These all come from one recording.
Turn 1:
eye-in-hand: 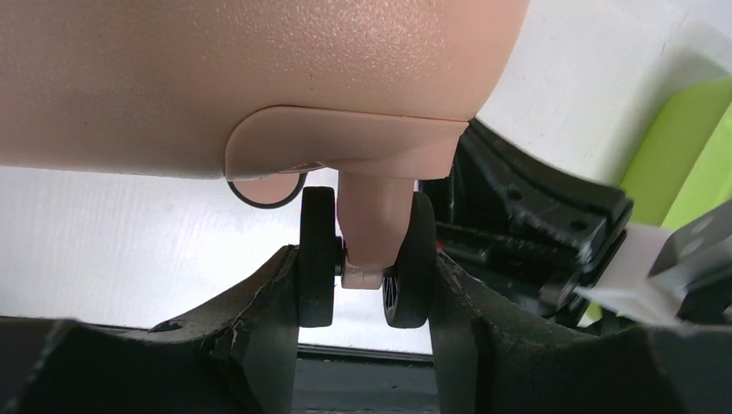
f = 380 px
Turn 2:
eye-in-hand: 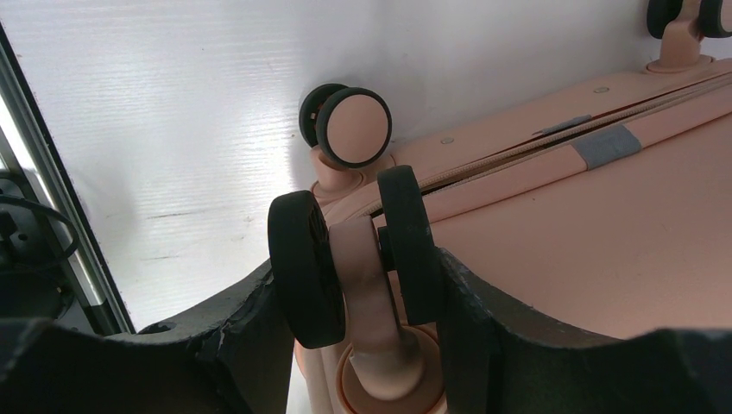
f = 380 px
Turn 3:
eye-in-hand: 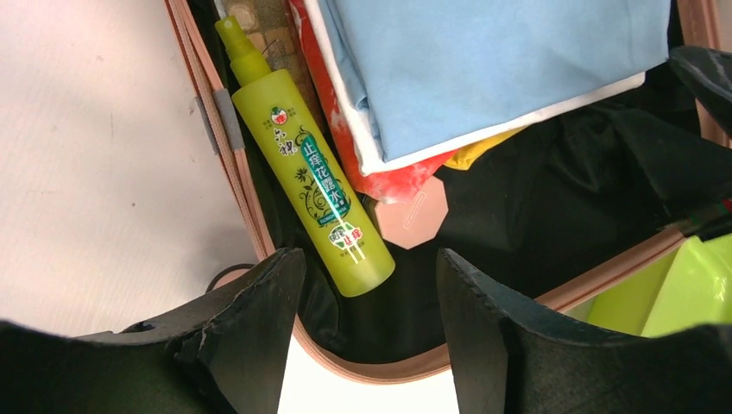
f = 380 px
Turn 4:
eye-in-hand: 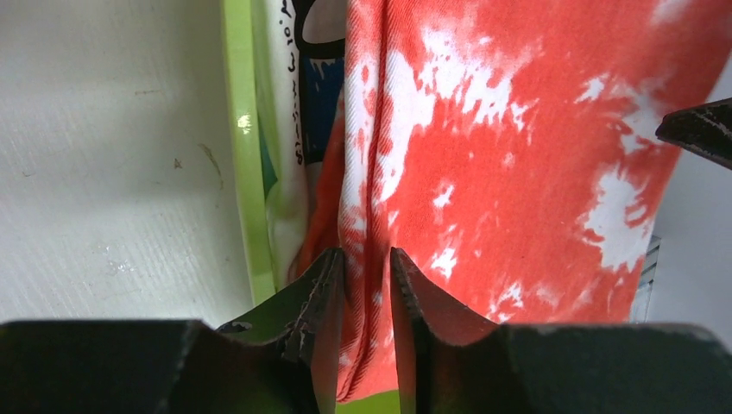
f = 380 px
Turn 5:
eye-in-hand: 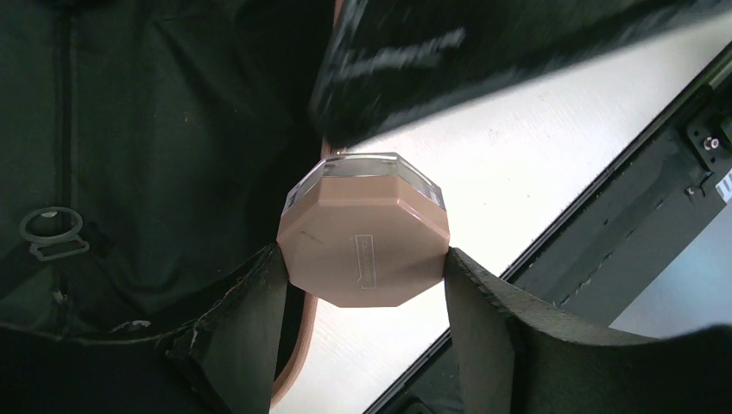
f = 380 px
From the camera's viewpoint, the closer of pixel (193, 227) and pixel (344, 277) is pixel (344, 277).
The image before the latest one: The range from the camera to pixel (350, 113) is 13.2 cm.
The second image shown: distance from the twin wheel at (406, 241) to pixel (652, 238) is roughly 15.6 cm
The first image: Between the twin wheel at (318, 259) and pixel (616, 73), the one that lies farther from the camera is pixel (616, 73).
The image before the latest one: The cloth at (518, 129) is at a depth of 18.1 cm.
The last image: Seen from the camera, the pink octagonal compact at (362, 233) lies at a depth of 13.1 cm.
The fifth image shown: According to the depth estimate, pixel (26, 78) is 28.2 cm from the camera.
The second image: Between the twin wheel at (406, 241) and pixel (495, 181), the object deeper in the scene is pixel (495, 181).
